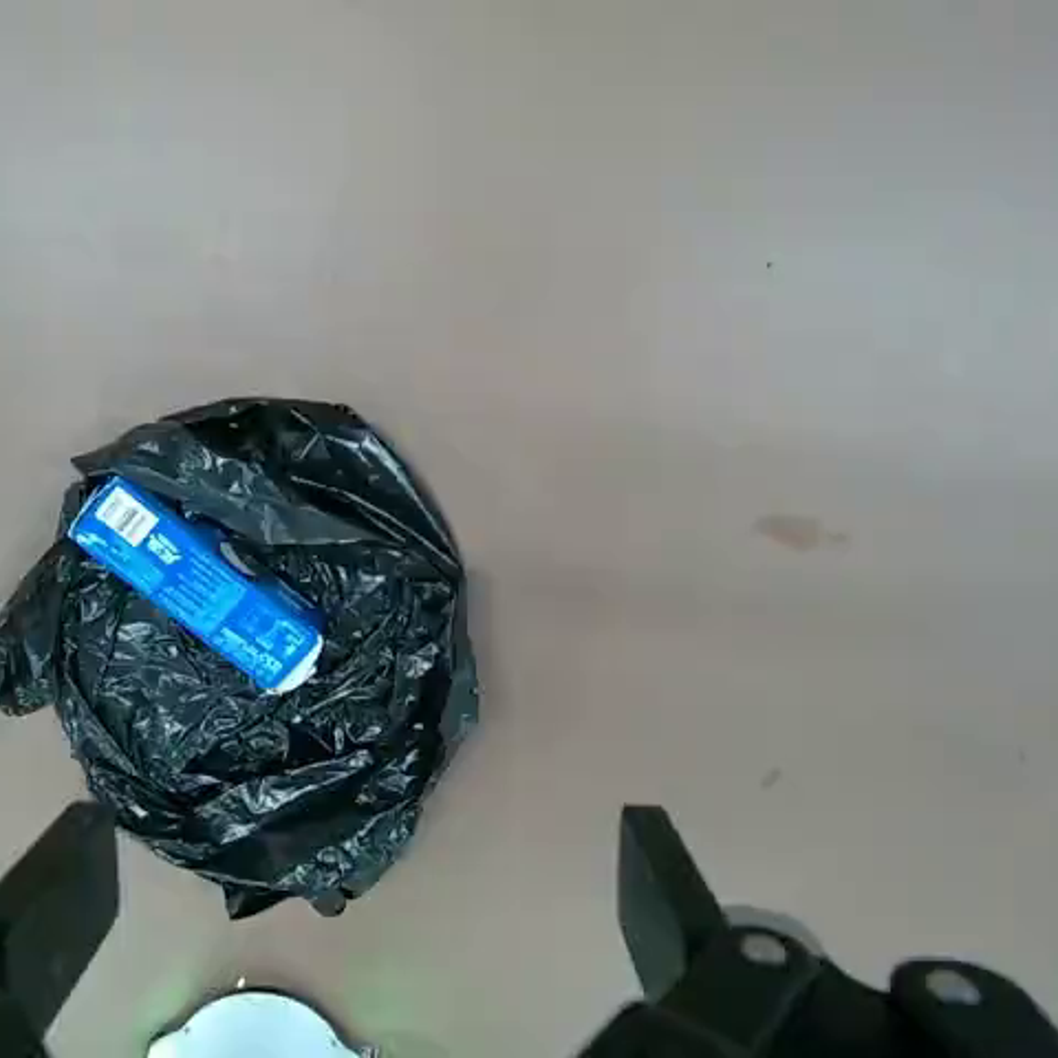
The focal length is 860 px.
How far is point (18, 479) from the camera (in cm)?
61.6
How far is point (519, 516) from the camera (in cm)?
62.6
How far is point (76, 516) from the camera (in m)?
0.596
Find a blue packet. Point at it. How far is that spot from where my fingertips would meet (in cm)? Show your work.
Where the fingertips would meet: at (372, 818), depth ≈ 15.6 cm
Blue packet: at (195, 585), depth ≈ 57.4 cm
Ahead = object depth − fingertip depth = 57.4 − 15.6 = 41.8 cm
Right of the fingertips ≈ -14.1 cm
Down from the fingertips ≈ -2.1 cm
Straight-line distance = √(ahead² + right² + down²) = √(41.8² + (-14.1)² + (-2.1)²) = 44.2 cm
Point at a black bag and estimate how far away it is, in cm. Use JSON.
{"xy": [217, 757], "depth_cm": 66.0}
